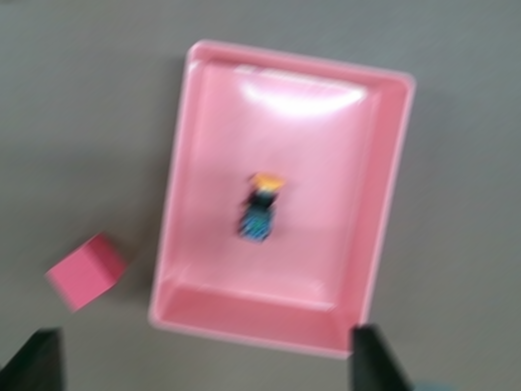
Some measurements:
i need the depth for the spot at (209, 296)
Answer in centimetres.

65

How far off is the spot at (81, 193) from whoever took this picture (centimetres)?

63

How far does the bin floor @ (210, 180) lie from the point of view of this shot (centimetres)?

63

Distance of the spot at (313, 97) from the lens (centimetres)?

61

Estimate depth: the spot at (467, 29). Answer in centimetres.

59

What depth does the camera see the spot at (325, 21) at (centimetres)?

59

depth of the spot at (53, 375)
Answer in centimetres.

14

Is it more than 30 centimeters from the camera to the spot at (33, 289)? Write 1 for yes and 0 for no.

1

